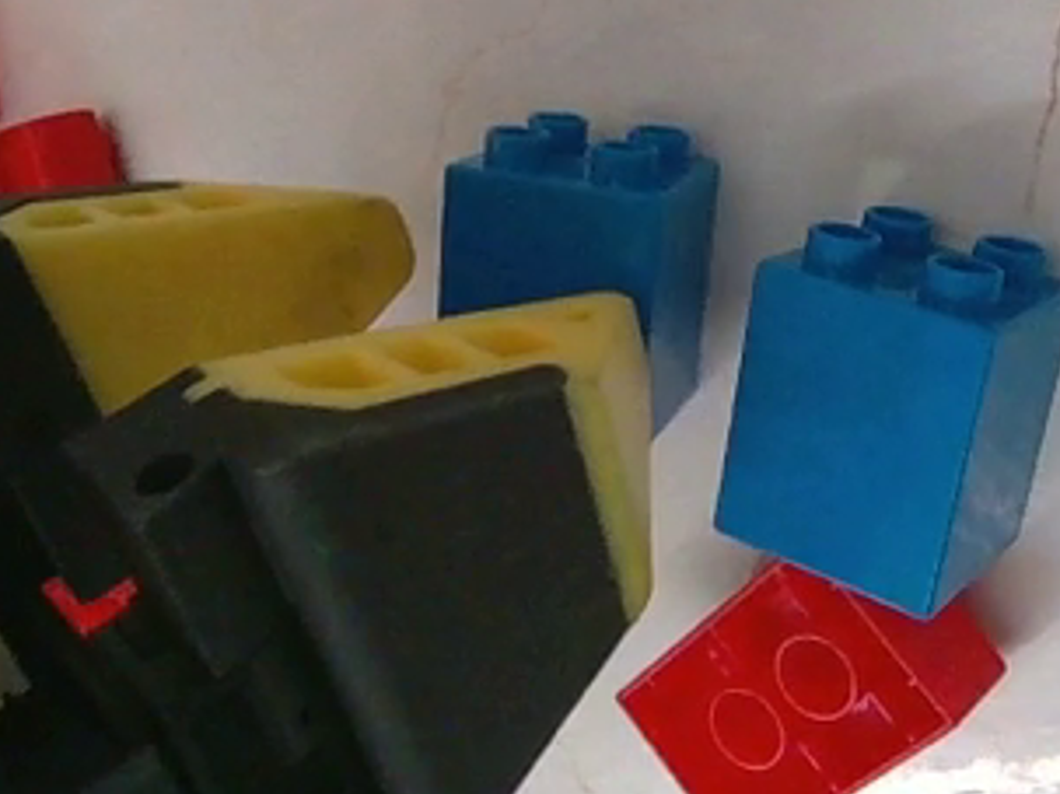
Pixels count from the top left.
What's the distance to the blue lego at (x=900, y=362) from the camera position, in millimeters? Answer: It's 164 mm away.
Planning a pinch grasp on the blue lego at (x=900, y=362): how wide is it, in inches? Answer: The blue lego at (x=900, y=362): about 1.6 in.
